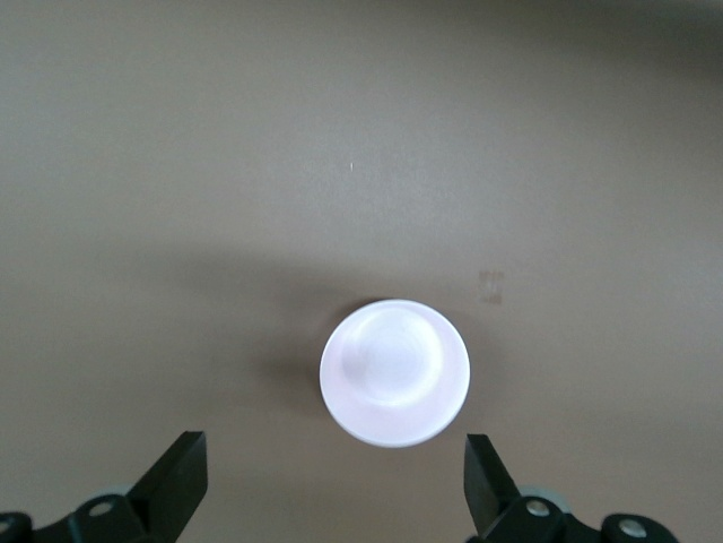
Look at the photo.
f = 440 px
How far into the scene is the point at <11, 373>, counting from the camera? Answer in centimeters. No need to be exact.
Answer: About 38 cm.
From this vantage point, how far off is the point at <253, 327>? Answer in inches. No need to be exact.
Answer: About 15 in.
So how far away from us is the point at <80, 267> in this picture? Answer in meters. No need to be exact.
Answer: About 0.37 m.
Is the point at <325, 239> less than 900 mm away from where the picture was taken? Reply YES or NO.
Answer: YES.
